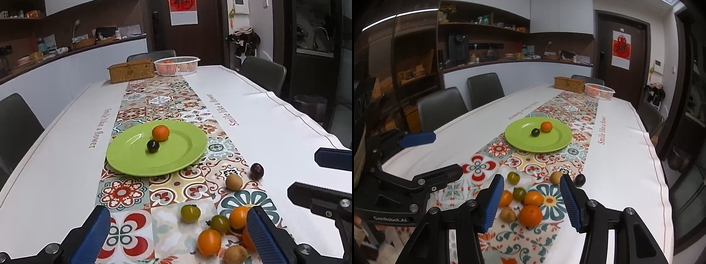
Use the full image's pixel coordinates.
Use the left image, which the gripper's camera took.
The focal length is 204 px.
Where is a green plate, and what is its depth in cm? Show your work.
Position in the image: (131, 157)
Opposite edges: (105, 155), (207, 141)
Size in pixels = sqrt((207 - 105)**2 + (155 - 141)**2) = 103 px
Real size ~ 22.0 cm
Depth = focal length * real size / size in pixels = 204 * 22.0 / 103 = 43.6 cm
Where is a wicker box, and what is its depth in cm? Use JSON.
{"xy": [131, 71], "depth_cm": 105.8}
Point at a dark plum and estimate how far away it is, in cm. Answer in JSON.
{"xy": [257, 171], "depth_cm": 33.9}
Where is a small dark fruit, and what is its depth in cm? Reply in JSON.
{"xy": [153, 146], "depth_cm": 43.0}
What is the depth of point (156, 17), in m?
2.05
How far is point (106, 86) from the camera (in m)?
1.06
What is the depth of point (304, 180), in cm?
32.9
